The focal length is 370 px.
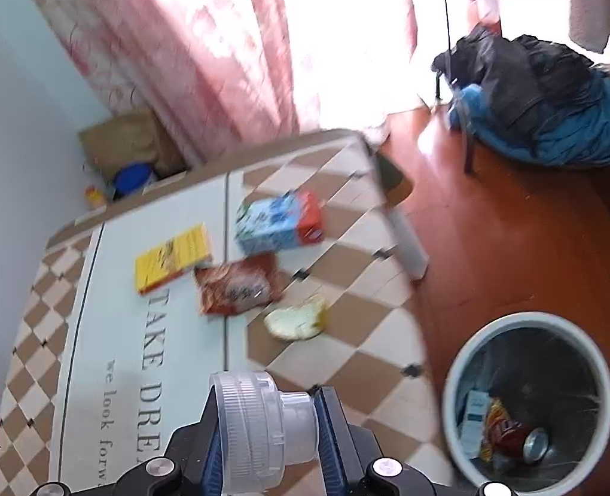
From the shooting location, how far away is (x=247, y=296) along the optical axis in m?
0.354

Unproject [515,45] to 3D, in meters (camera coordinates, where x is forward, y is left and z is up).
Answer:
(0.805, -0.596, 0.591)

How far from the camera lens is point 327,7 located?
84.7cm

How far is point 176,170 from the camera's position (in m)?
1.268

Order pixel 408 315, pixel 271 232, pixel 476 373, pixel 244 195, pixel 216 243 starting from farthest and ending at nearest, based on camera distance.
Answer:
pixel 476 373
pixel 244 195
pixel 216 243
pixel 271 232
pixel 408 315

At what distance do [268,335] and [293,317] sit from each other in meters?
0.031

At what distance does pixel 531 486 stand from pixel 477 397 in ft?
0.695

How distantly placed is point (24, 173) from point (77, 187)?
0.243m

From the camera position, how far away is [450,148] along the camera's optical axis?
3.545 ft

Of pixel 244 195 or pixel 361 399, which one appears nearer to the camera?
pixel 361 399

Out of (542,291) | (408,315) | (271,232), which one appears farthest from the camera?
(542,291)

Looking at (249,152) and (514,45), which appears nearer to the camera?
(249,152)

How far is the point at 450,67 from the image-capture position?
3.263 ft

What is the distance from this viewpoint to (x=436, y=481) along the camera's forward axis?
0.756 feet

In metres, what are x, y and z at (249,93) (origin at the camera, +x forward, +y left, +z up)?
(0.990, 0.150, 0.449)

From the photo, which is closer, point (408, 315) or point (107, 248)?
point (408, 315)

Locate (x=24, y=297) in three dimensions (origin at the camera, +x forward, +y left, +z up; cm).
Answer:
(78.2, 75.2, -10.7)

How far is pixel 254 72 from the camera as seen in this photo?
0.951m

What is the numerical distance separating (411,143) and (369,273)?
2.992 feet

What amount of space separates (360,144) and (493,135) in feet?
2.097

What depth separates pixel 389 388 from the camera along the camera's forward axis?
0.926ft

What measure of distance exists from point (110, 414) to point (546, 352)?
0.594 metres

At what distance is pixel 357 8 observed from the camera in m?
0.857
